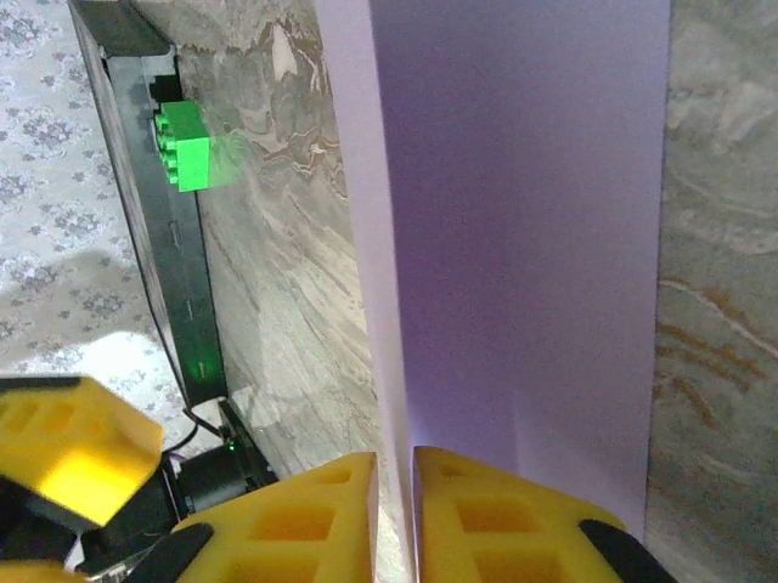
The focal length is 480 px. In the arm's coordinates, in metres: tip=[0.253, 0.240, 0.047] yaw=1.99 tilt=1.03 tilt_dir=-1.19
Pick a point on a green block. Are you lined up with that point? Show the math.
Green block: at (182, 134)
Going straight down, the gripper lands at: (521, 412)
Gap right in the picture: about -0.258 m
Gap up in the picture: about 0.046 m
Picture right, in the arm's axes = (cos(yaw), sin(yaw)) = (cos(1.99), sin(1.99)) = (-0.407, 0.913)
Picture up, in the arm's axes = (-sin(yaw), cos(yaw)) = (-0.913, -0.407)
Move = gap right * picture right + gap up * picture up = -0.258 * (-0.407, 0.913) + 0.046 * (-0.913, -0.407) = (0.063, -0.254) m
Goal = tip + move = (0.253, 0.240) + (0.063, -0.254) = (0.316, -0.014) m
Distance to move = sqrt(0.063^2 + (-0.254)^2) = 0.262 m
Lined up (within 0.02 m)? 0.262 >= 0.02, so no
